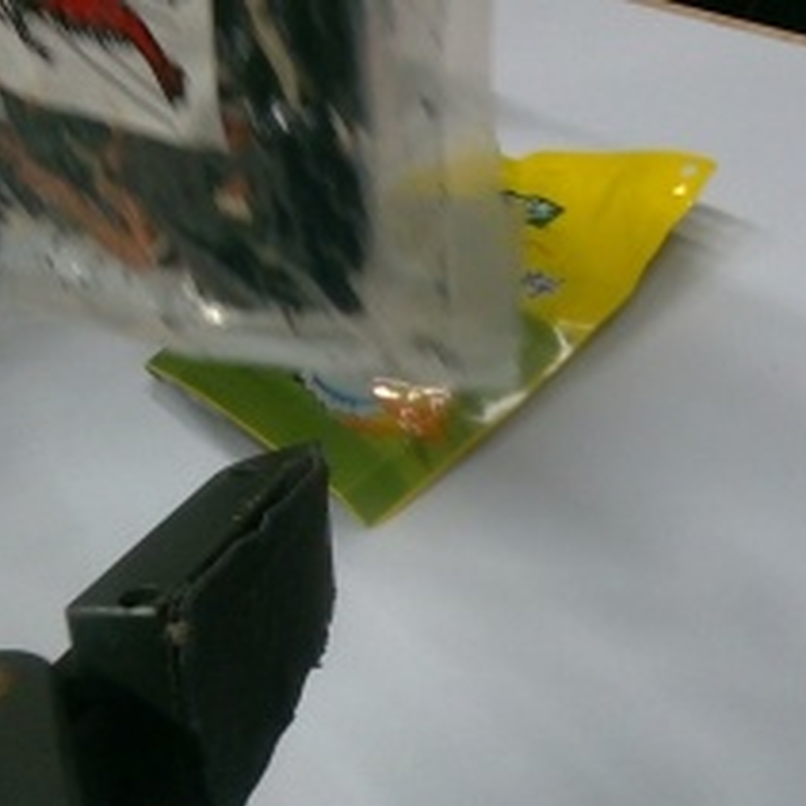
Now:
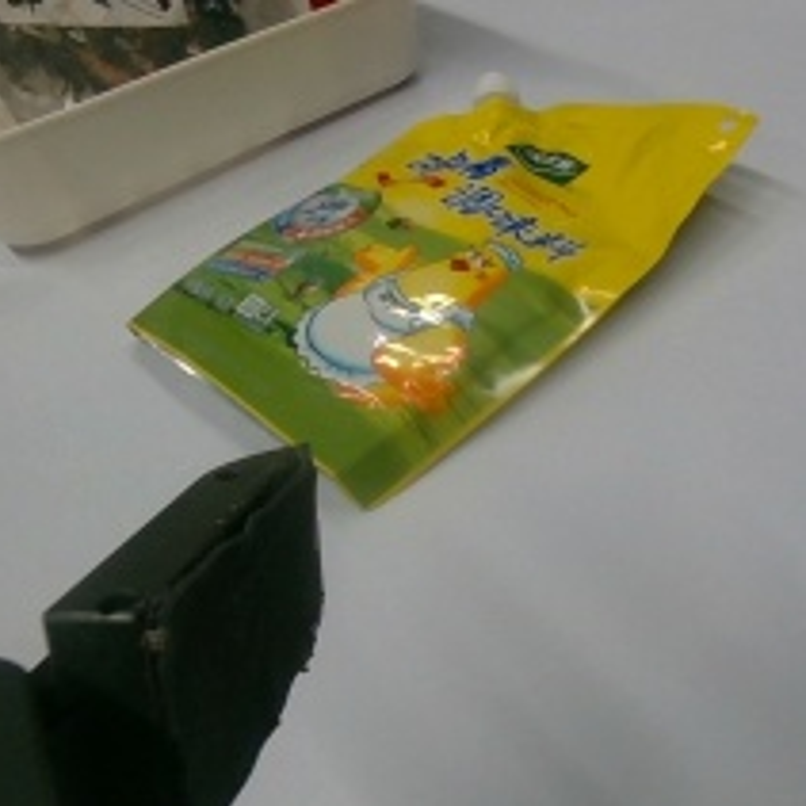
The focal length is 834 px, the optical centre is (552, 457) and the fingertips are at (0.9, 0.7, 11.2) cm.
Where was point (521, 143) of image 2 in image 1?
[502, 189]
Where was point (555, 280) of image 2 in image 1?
[536, 315]
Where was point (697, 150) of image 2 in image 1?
[662, 193]
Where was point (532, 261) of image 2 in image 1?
[514, 298]
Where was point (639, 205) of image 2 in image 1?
[611, 244]
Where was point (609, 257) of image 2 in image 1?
[584, 293]
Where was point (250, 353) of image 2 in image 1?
[260, 389]
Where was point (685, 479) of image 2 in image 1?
[659, 493]
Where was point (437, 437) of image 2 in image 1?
[432, 460]
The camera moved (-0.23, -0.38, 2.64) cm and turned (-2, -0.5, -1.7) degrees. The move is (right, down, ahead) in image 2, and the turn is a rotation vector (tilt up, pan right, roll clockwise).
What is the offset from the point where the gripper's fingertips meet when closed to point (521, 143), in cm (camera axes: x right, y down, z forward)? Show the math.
In image 1: (502, 189)
Lens distortion: small, but the parallax is too slight for a reliable depth
Estimated depth ≈ 34.0 cm
Right of the camera = (x - centre x) * depth / focal length = (521 - 552) * 34.0 / 834 = -1.3 cm
Down from the camera = (y - centre y) * depth / focal length = (143 - 457) * 34.0 / 834 = -12.8 cm
Offset = (right, down, depth) - fingertips = (-1.3, -12.8, 34.0) - (0.9, 0.7, 11.2) = (-2.2, -13.5, 22.8) cm
Between the fingers? no
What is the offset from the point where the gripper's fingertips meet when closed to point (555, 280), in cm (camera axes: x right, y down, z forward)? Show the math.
In image 1: (536, 315)
Lens distortion: small
Corrected for the turn = (536, 315) rotated by (2, 0.5, 1.7) degrees = (548, 285)
Shift in x = 548 - 555 = -7 px, too small to triangulate
Estimated depth ≈ 26.9 cm
Right of the camera = (x - centre x) * depth / focal length = (555 - 552) * 26.9 / 834 = 0.1 cm
Down from the camera = (y - centre y) * depth / focal length = (280 - 457) * 26.9 / 834 = -5.7 cm
Offset = (right, down, depth) - fingertips = (0.1, -5.7, 26.9) - (0.9, 0.7, 11.2) = (-0.8, -6.4, 15.7) cm
Between the fingers? no
